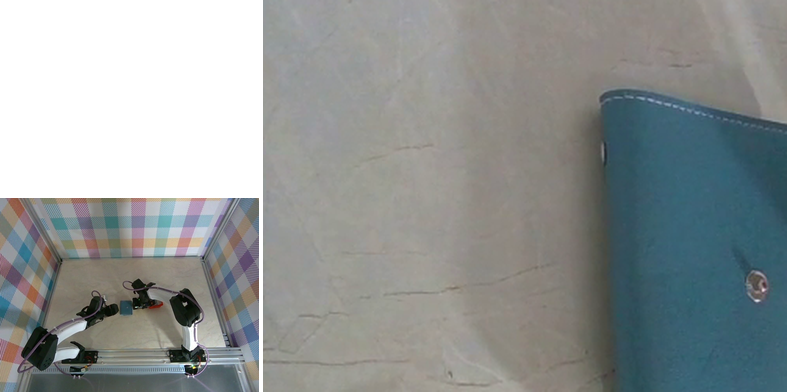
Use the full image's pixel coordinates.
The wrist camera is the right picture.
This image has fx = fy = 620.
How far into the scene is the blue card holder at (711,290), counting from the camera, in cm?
16.2

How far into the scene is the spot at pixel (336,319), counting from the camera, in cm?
13.6

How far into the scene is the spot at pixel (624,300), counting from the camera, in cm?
15.5

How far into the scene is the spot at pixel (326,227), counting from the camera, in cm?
13.9

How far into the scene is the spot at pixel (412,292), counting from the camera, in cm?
14.4

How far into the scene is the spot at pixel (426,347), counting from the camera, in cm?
14.3

